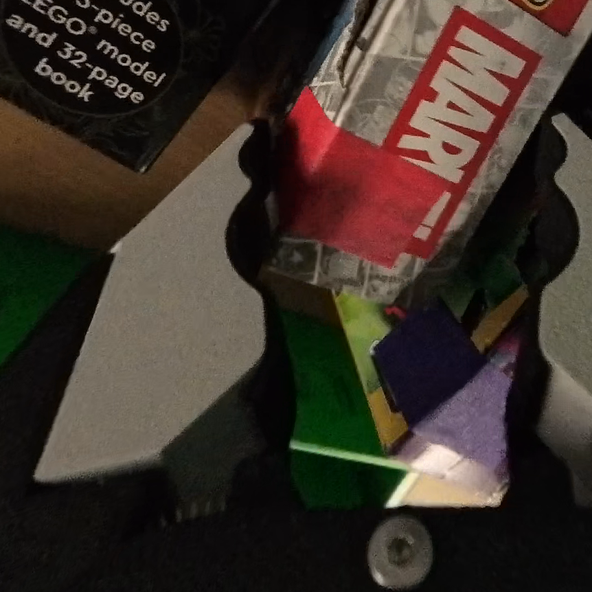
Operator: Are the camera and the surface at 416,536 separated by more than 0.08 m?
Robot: No
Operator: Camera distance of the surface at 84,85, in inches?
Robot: 5.0 in
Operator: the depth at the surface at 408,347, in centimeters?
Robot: 15.5 cm
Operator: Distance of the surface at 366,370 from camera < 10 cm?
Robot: No
